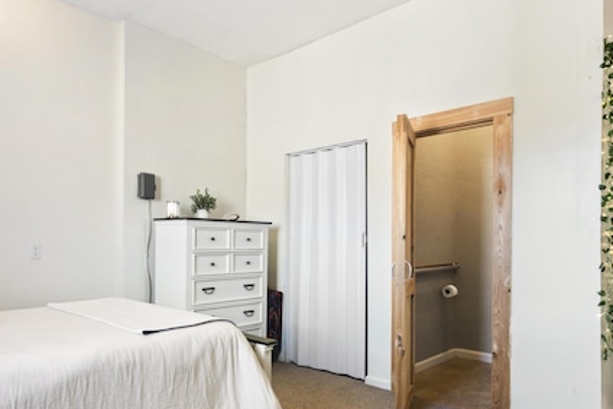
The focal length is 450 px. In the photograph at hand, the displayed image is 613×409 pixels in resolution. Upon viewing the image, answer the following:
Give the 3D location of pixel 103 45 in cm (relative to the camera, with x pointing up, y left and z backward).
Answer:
(125, 161, -352)

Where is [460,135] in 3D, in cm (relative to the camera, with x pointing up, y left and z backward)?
(67, -151, -471)

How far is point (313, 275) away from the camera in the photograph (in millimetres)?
3958

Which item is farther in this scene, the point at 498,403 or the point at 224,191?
the point at 224,191

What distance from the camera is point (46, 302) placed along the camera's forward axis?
3052 millimetres

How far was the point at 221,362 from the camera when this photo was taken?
2043 mm

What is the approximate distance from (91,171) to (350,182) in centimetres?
205

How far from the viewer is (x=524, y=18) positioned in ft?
9.77

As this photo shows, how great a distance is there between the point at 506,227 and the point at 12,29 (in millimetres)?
3519

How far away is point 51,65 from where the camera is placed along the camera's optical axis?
3211mm

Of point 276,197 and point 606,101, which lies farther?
point 276,197

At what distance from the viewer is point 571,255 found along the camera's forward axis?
2695 mm

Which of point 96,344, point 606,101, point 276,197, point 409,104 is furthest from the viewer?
point 276,197

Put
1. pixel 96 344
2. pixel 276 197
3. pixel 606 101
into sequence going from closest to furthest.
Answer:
pixel 96 344 < pixel 606 101 < pixel 276 197

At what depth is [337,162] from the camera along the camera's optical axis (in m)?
3.86

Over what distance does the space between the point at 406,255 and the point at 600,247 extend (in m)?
1.01

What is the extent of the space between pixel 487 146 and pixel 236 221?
2.61 m

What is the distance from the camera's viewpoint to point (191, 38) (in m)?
3.94

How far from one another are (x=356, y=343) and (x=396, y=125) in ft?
5.78

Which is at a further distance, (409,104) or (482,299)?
(482,299)

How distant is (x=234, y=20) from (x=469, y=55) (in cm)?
177

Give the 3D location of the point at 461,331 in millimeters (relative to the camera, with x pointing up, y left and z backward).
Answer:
(-1276, -1529, -4593)

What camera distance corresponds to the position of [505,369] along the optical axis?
2850 millimetres
